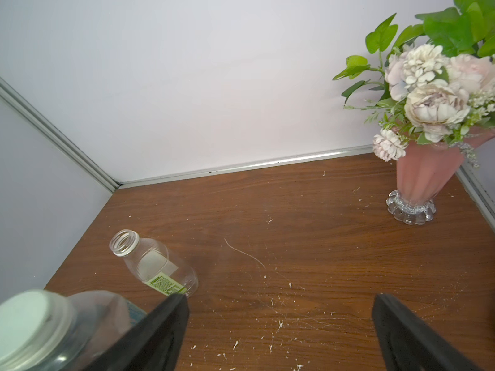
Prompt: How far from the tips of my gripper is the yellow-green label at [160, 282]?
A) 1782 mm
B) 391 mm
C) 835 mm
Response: B)

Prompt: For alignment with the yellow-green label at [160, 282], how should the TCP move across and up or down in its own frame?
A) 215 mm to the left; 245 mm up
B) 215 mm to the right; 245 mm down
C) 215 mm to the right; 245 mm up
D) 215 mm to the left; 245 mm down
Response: D)

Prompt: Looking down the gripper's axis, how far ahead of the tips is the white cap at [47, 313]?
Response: 25 mm

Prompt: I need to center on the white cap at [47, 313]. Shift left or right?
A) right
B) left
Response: B)

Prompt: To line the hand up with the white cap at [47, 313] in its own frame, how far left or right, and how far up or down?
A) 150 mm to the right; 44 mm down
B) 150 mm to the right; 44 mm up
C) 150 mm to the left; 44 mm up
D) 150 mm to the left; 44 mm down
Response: D)

